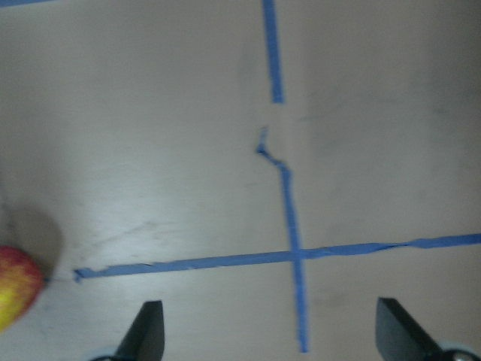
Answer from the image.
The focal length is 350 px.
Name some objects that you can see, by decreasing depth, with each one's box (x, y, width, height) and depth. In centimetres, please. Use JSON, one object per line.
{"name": "blue tape", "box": [74, 251, 218, 30], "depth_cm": 31.7}
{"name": "blue tape", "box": [301, 234, 180, 25], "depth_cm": 30.5}
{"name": "blue tape", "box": [256, 128, 52, 225], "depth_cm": 29.6}
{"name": "red and yellow apple", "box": [0, 246, 44, 86], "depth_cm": 28.7}
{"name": "blue tape", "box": [262, 0, 22, 104], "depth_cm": 27.5}

